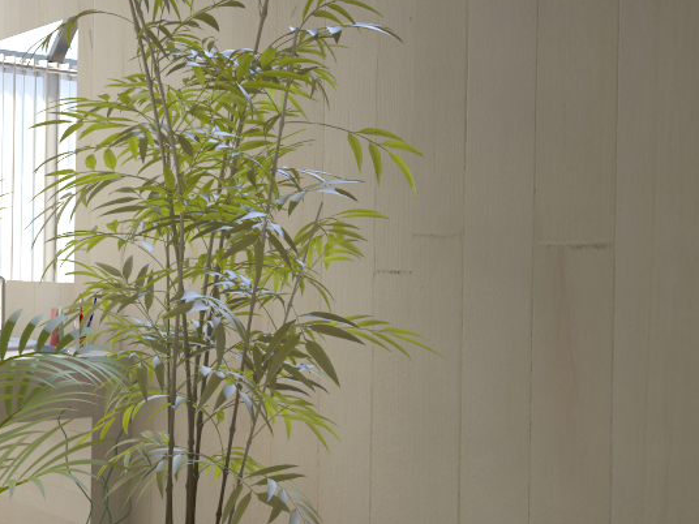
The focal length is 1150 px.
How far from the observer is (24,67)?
393cm

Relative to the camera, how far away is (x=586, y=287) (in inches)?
87.2

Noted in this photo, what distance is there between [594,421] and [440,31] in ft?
2.90

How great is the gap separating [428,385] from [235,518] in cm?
59

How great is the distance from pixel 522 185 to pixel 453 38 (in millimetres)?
372

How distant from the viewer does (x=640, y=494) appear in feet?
6.96

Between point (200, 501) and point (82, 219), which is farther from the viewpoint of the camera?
point (82, 219)

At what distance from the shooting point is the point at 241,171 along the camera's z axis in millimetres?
2187

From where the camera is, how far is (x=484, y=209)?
7.87 feet

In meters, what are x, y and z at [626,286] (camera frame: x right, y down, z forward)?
(0.50, 0.04, 2.15)

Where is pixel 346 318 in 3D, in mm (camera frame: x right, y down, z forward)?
(-7, 106, 2165)

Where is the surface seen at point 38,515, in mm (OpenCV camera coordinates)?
(-965, 789, 3512)

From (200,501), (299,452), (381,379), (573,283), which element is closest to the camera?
(573,283)

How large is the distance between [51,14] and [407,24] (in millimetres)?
1673

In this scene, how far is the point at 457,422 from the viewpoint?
244 centimetres

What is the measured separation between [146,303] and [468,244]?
677 mm

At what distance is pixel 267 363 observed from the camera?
7.04 ft

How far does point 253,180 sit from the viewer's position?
200cm

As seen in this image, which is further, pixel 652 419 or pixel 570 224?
pixel 570 224

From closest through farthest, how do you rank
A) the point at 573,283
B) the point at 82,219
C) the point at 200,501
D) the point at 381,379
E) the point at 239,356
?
the point at 573,283, the point at 239,356, the point at 381,379, the point at 200,501, the point at 82,219

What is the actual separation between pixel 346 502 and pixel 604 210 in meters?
0.95

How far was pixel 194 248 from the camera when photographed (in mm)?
3149

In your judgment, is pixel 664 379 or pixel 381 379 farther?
pixel 381 379
